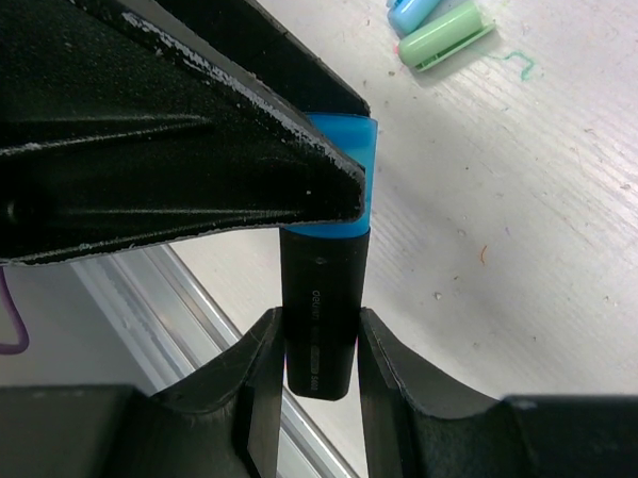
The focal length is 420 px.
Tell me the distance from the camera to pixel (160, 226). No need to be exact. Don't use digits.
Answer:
eighty-seven millimetres
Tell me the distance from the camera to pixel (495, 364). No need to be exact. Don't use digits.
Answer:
two hundred eight millimetres
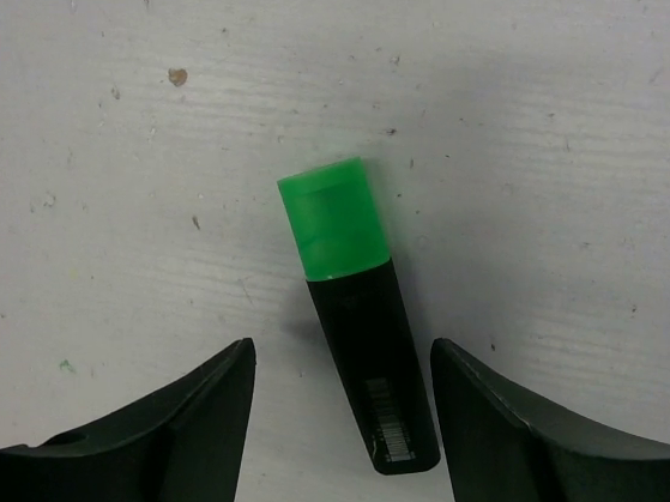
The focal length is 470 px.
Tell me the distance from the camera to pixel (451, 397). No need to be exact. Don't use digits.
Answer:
one hundred seventeen millimetres
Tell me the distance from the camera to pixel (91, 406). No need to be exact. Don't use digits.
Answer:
one hundred ninety-two millimetres
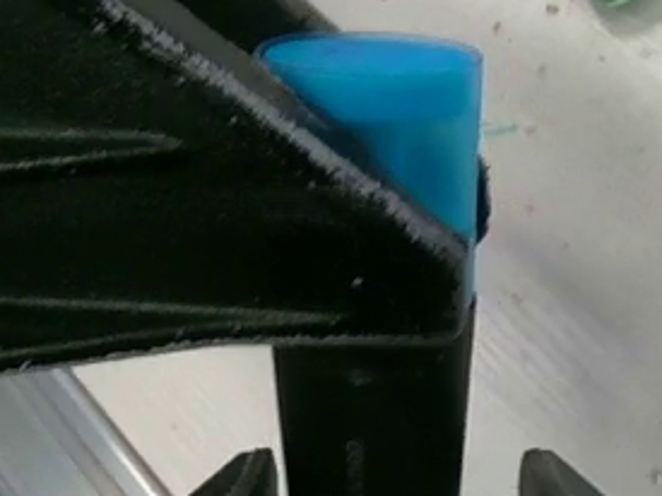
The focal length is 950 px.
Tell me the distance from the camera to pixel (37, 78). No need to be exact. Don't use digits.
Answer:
one hundred millimetres
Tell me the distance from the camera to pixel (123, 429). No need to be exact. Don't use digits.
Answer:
three hundred fourteen millimetres
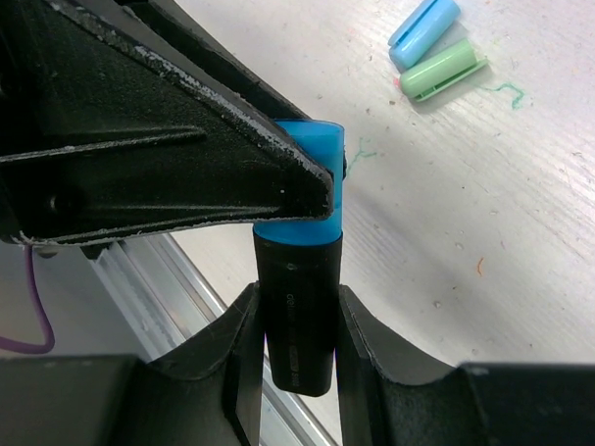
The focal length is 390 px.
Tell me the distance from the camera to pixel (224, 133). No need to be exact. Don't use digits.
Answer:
eighty-nine millimetres
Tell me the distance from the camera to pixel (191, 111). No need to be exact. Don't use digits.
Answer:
eighty-eight millimetres
